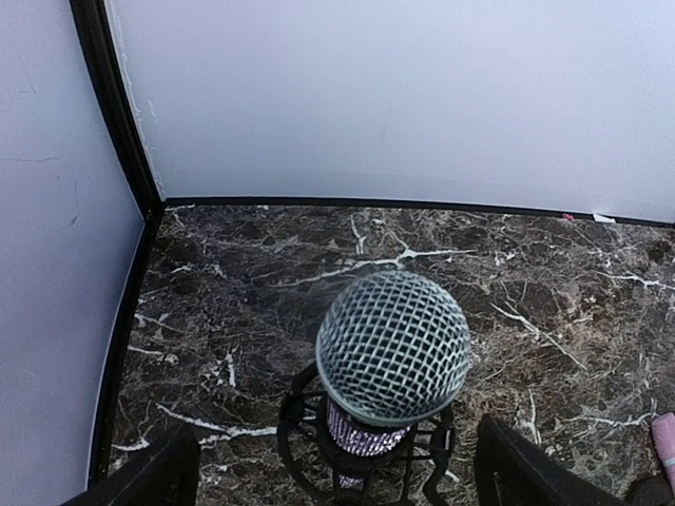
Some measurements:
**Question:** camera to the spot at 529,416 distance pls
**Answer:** Roughly 13.8in from the viewpoint.

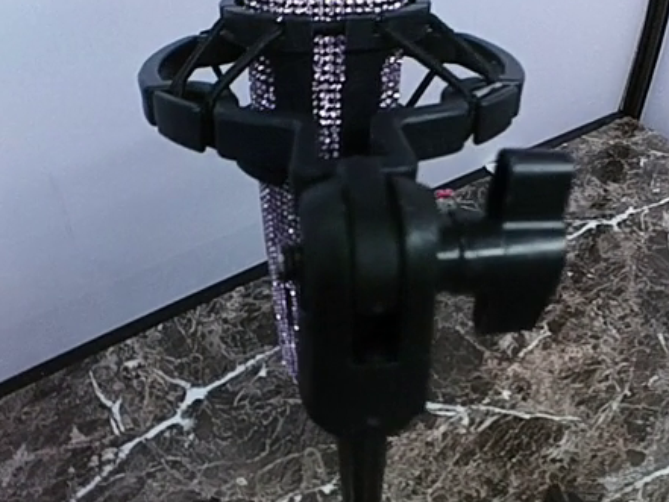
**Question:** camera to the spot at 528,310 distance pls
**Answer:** Roughly 2.6in from the viewpoint.

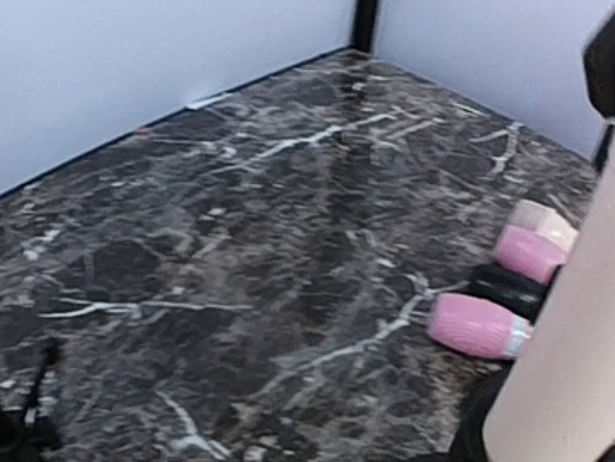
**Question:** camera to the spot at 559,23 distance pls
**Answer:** Roughly 29.4in from the viewpoint.

